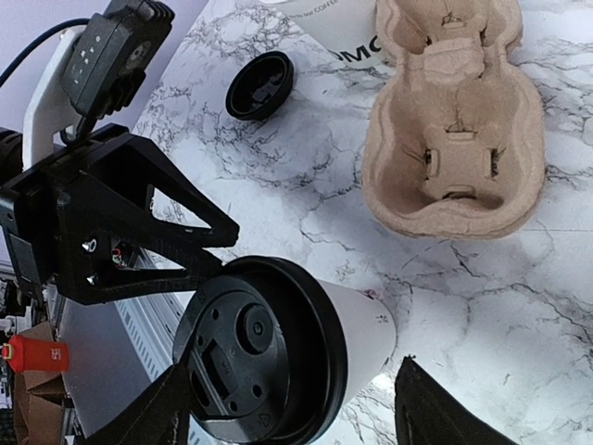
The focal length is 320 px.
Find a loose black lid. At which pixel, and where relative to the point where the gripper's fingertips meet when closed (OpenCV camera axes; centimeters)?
[260,85], offset (-3.4, -20.7, 25.3)

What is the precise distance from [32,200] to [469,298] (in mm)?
239

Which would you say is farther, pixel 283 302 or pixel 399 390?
pixel 283 302

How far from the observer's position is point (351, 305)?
150 millimetres

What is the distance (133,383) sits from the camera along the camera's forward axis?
0.388 metres

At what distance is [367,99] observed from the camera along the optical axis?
259 millimetres

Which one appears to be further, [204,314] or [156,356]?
[156,356]

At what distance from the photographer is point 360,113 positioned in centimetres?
26.0

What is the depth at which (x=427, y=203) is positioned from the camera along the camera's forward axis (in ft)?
0.626

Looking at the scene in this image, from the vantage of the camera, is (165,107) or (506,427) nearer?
(506,427)

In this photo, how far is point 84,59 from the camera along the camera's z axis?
0.095 meters

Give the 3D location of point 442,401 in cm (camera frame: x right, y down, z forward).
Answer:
(3.9, 4.6, 6.6)

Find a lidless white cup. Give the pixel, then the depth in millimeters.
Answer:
(353, 32), 221 millimeters

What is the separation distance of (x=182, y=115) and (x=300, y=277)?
0.426m

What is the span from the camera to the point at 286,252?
0.897 feet

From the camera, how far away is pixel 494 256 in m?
0.171

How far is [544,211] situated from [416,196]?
8.7cm

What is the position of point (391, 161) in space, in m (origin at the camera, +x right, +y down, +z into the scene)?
(0.060, -0.034, 0.178)

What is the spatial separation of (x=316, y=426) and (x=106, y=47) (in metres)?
0.160
